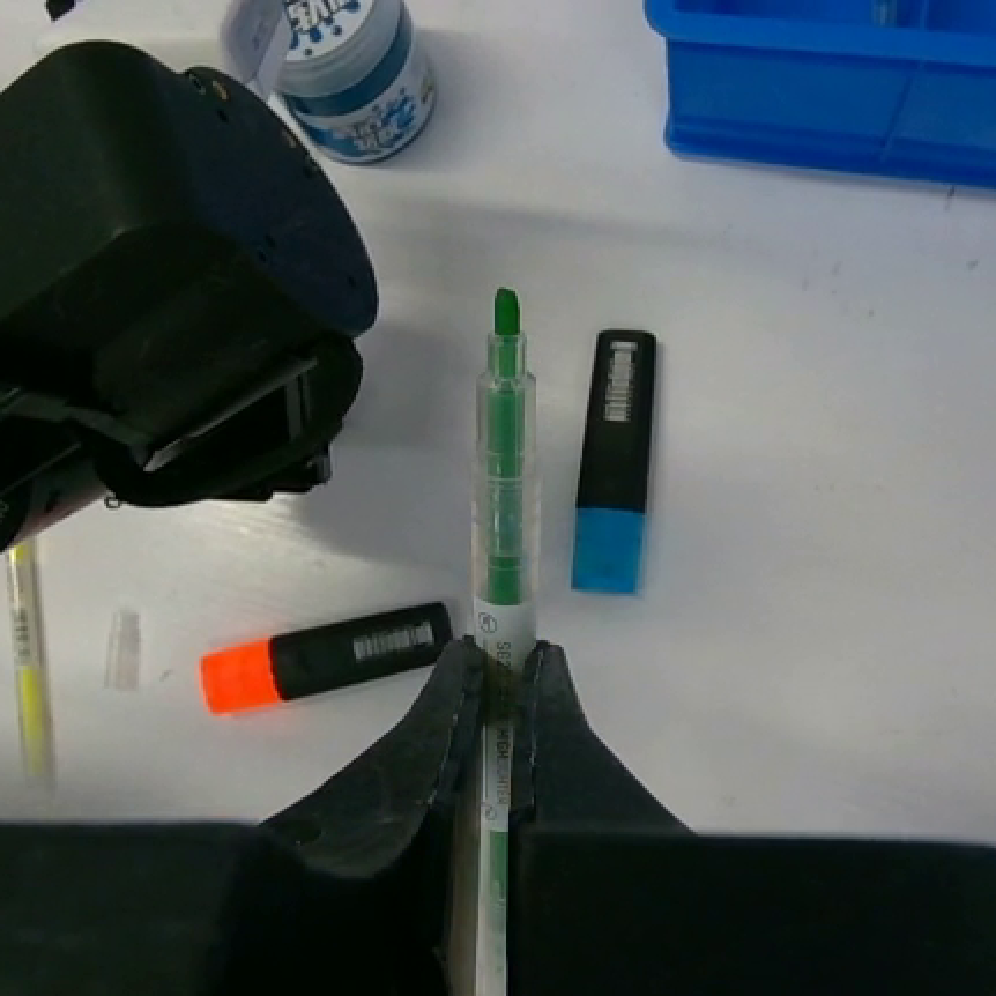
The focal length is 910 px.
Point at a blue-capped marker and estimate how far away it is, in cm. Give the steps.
Position in the image: (622, 391)
Opposite edges: (604, 590), (626, 332)
Size in pixels = √((626 - 604)² + (590 - 332)²) = 259 px
Actual size ≈ 10.2 cm
Distance from the camera = focal length · actual size / size in pixels = 910 · 10.2 / 259 = 35.8 cm
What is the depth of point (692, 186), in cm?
37.3
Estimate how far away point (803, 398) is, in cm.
35.8
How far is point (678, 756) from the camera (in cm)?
35.3
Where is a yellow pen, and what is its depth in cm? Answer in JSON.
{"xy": [38, 726], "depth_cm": 39.6}
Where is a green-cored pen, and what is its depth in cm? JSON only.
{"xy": [504, 509], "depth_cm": 12.6}
